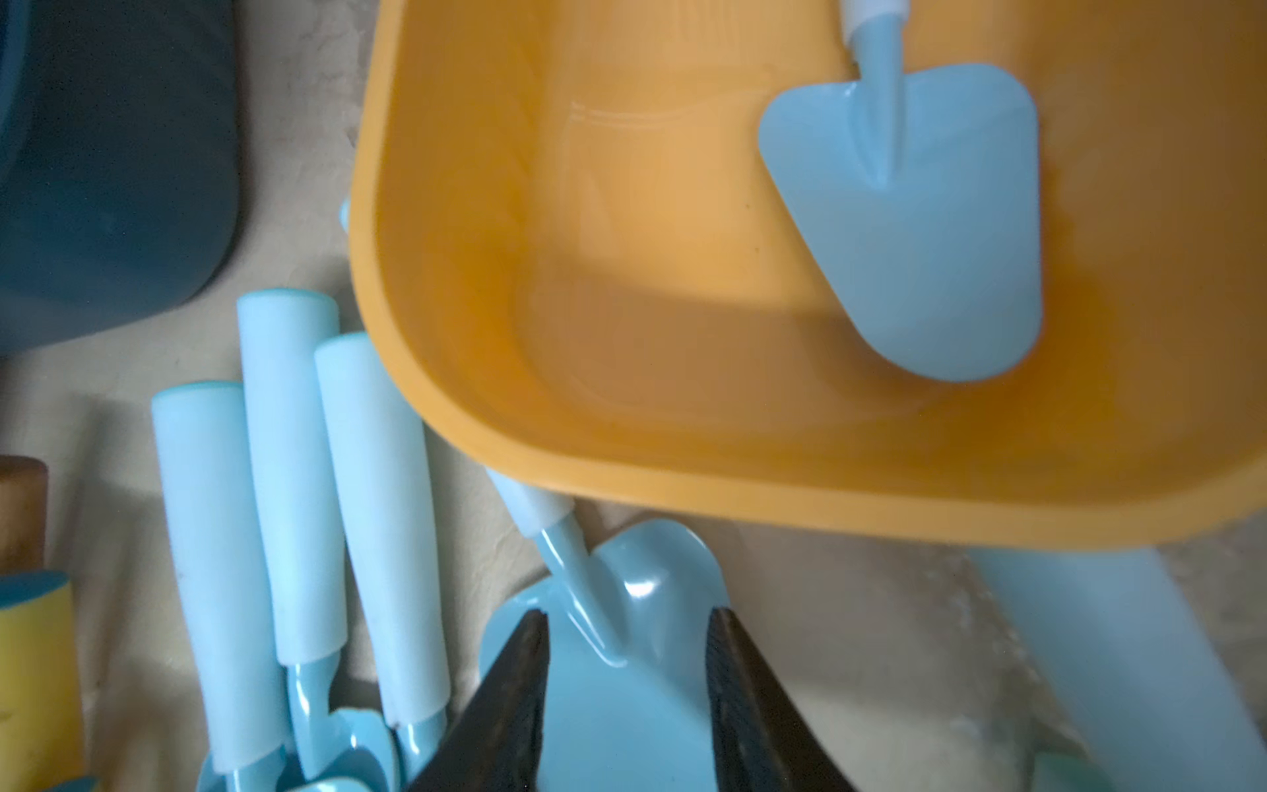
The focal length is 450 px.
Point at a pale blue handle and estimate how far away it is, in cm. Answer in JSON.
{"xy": [200, 414], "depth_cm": 13.1}
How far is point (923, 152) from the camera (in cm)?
12.3
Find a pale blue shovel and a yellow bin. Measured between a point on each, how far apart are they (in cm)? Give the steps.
Pale blue shovel: pixel (899, 158), depth ≈ 12.3 cm
Yellow bin: pixel (609, 325), depth ≈ 13.9 cm
Offset in the image plane ≈ 9.1 cm
Depth offset = 13.9 - 12.3 = 1.6 cm
Distance = √(offset in the image plane² + depth offset²) = √(9.1² + 1.6²) = 9.2 cm
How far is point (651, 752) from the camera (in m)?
0.127
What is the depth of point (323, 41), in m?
0.173
